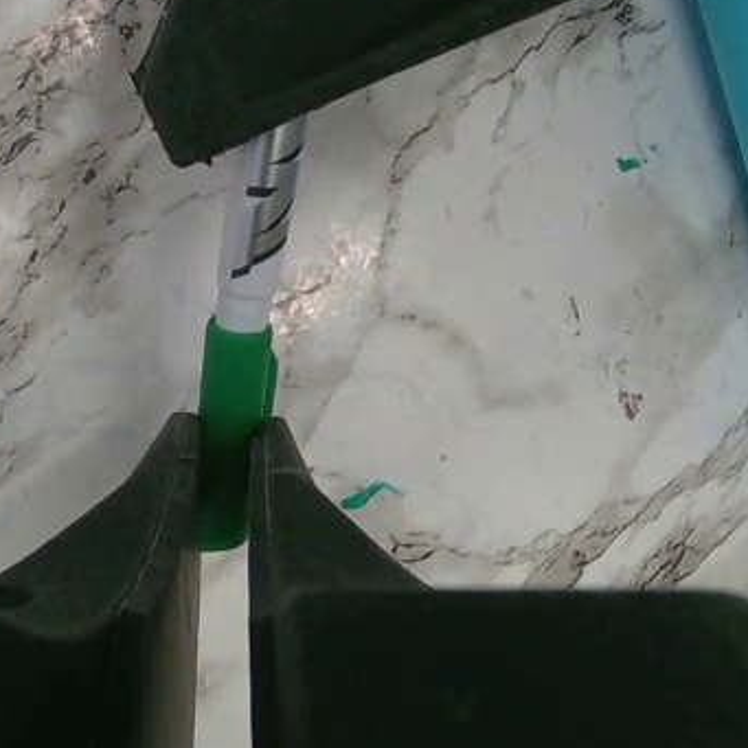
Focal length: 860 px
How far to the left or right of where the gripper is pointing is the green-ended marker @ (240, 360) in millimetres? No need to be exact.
2 to the right
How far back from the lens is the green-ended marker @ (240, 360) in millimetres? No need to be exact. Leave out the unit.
135
